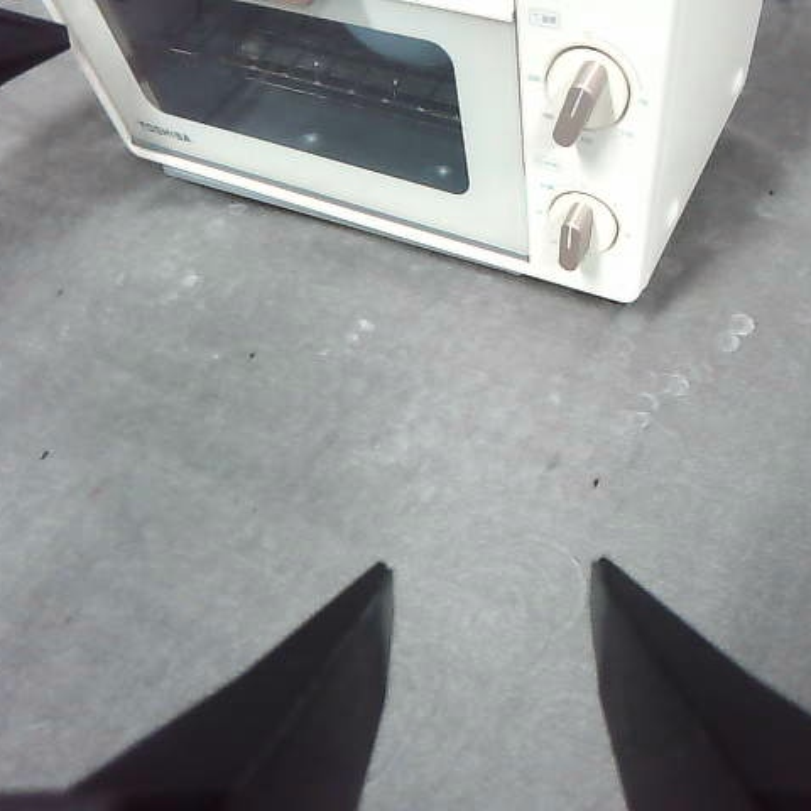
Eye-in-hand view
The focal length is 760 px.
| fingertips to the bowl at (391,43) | left by 4.5 cm; up by 10.0 cm; forward by 28.8 cm |
